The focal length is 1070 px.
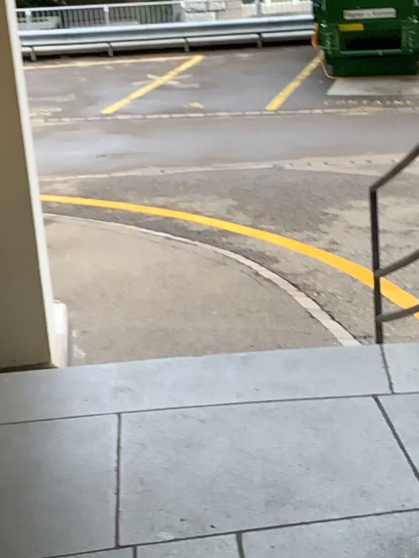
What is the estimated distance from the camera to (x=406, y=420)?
3.06 m

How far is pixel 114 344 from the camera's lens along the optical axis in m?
3.99

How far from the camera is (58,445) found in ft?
10.1

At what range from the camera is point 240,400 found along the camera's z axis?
3.25 meters

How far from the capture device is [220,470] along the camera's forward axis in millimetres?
2860

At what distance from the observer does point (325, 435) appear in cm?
301
